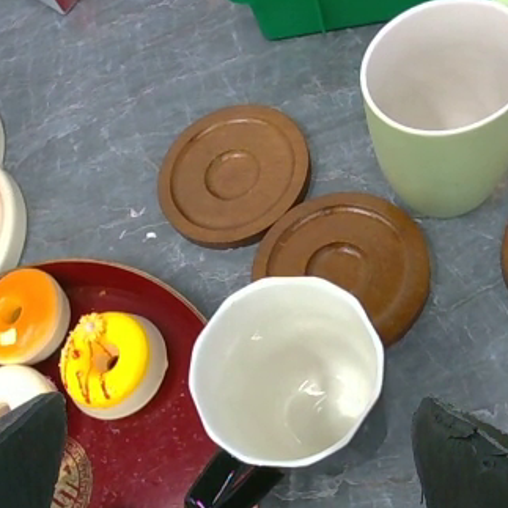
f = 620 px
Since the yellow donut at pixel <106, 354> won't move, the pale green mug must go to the left in the image to meet it.
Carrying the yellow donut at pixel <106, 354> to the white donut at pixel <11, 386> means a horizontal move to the left in the frame.
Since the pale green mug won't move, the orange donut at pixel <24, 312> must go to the right in the image to meet it.
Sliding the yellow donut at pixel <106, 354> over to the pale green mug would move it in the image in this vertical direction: up.
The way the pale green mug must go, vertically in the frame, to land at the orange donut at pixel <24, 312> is down.
